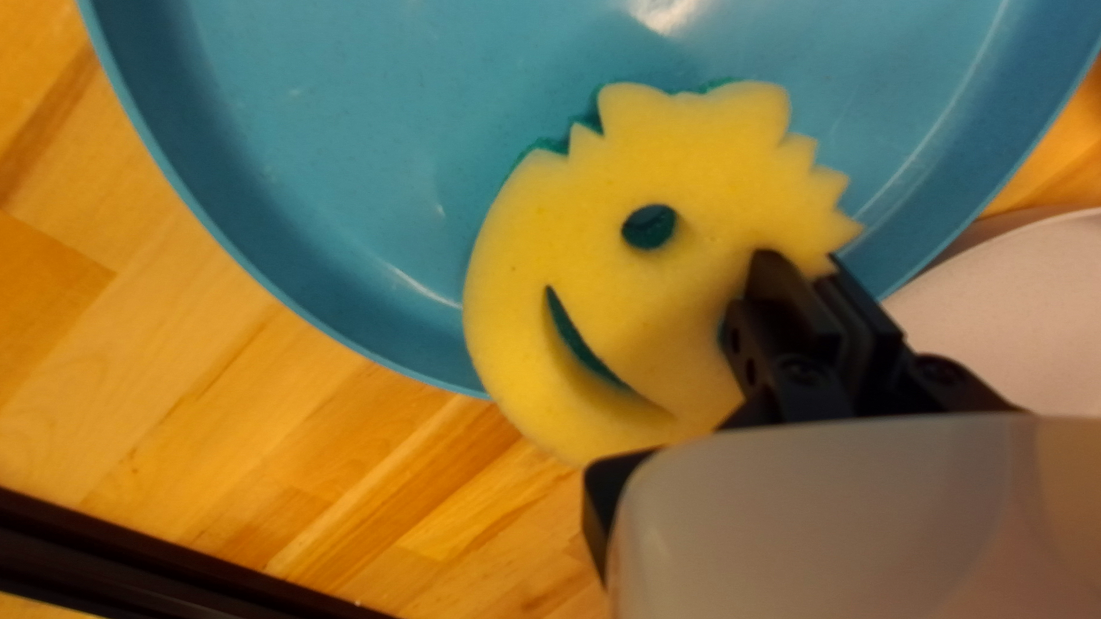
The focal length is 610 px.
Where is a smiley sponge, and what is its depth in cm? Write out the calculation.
Pixel: (605, 196)
Edge pixels: (525, 434), (766, 83)
Size in pixels = √((766 - 525)² + (434 - 83)²) = 426 px
Real size ≈ 10.2 cm
Distance from the camera = focal length · real size / size in pixels = 610 · 10.2 / 426 = 14.6 cm
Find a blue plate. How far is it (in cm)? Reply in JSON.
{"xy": [338, 117], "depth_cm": 15.5}
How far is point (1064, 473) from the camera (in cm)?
7.1
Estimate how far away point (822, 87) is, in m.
0.181
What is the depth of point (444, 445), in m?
0.232
